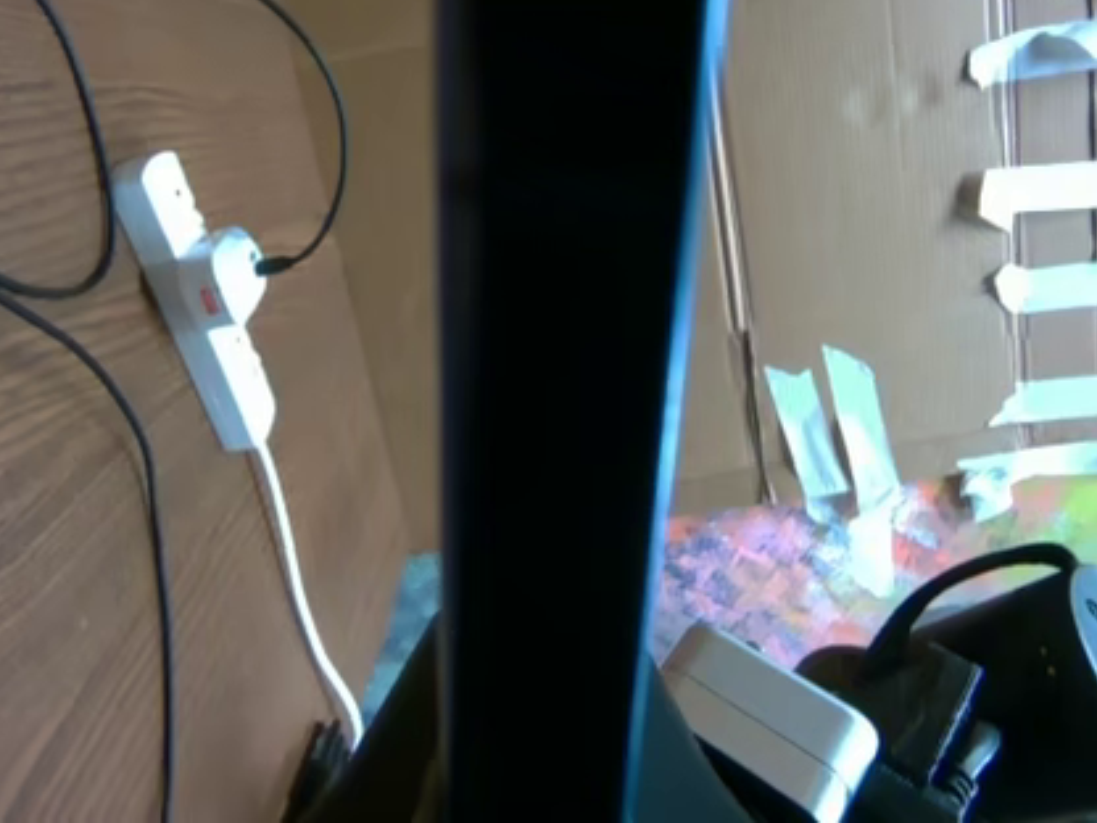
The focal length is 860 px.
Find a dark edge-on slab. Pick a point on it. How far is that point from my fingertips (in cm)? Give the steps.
Where the fingertips would meet: at (489, 652), depth ≈ 9.5 cm
Dark edge-on slab: at (560, 270), depth ≈ 4.5 cm
Forward = object depth - fingertip depth = 4.5 - 9.5 = -5.0 cm
Right of the fingertips ≈ 0.4 cm
Down from the fingertips ≈ -3.8 cm
Total distance = sqrt(forward^2 + right^2 + down^2) = sqrt((-5.0)^2 + 0.4^2 + (-3.8)^2) = 6.3 cm
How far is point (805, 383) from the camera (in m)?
1.013
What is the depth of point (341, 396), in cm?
88.8
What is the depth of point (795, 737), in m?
0.164
